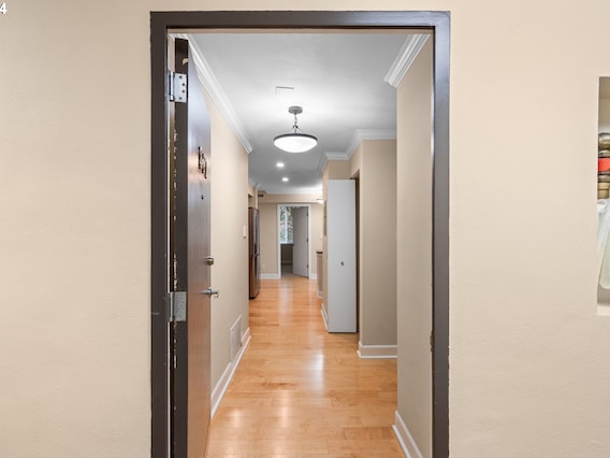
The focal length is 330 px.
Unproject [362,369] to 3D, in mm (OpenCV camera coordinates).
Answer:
(588, 1434, 3432)

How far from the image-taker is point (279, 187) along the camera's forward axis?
9041 mm

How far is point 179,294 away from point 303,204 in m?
8.83

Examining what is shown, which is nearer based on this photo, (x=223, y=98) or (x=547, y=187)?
(x=547, y=187)

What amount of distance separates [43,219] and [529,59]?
1.74 meters

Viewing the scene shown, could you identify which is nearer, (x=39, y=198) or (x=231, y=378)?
(x=39, y=198)

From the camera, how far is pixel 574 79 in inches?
45.2

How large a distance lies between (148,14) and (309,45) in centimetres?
110

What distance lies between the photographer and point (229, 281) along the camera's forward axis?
3.20m

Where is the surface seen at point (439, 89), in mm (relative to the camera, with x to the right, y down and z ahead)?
(456, -470, 1137)

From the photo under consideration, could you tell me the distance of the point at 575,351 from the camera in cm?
116

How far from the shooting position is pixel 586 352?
3.81 feet

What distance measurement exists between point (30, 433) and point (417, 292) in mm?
1808

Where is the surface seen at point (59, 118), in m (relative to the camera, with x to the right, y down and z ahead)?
(-0.83, -0.37, 1.13)

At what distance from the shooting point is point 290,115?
3300mm

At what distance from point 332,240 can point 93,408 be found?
3.66m

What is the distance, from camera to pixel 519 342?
45.7 inches

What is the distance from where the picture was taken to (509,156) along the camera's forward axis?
45.4 inches

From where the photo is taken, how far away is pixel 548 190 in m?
1.16

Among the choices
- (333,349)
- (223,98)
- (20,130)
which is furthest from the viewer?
(333,349)

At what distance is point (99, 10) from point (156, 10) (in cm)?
19

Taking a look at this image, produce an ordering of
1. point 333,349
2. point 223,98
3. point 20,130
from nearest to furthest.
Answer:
point 20,130 < point 223,98 < point 333,349

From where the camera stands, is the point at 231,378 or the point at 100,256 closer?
the point at 100,256
